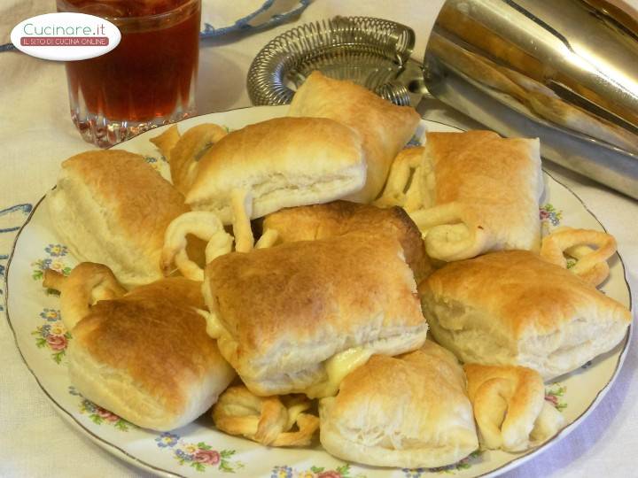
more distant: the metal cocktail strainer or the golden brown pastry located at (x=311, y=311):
metal cocktail strainer
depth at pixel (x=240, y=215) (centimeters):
49.0
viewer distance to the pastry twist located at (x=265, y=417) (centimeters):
42.8
